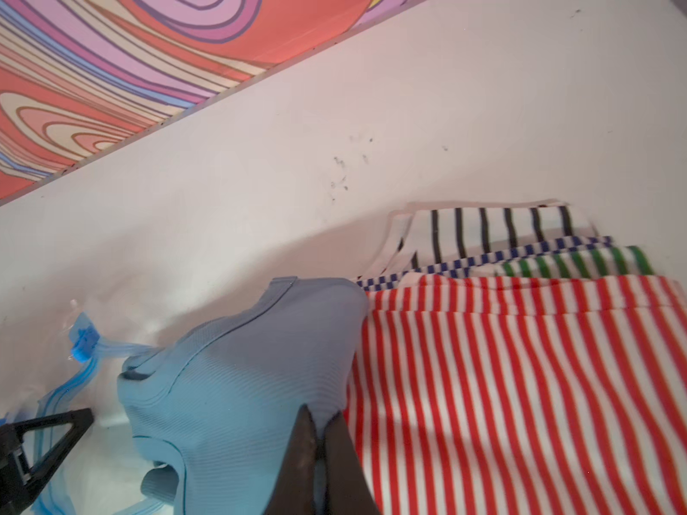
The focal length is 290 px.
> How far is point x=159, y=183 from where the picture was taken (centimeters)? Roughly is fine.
36 centimeters
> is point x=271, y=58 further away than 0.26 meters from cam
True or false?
true
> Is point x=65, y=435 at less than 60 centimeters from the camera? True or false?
true
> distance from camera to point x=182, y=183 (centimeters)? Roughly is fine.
35 centimeters
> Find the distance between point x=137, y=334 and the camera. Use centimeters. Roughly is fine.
30 centimeters
